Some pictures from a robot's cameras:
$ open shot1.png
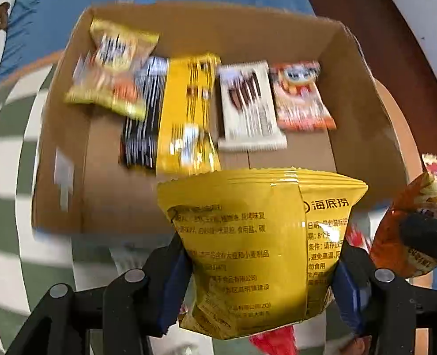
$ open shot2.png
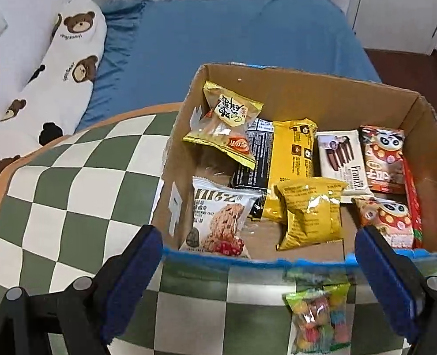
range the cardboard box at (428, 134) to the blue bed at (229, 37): 96.4 cm
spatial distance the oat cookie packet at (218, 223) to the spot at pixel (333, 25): 119.2 cm
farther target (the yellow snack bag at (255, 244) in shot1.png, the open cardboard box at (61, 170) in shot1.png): the open cardboard box
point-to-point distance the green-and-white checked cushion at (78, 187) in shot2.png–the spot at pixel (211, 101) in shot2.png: 22.1 cm
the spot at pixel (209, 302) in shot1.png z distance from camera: 9.7 cm
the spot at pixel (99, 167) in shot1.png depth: 29.3 cm
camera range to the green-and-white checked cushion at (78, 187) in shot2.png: 35.1 cm
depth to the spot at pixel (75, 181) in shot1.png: 26.8 cm
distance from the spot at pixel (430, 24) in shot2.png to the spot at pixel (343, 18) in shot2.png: 101.0 cm
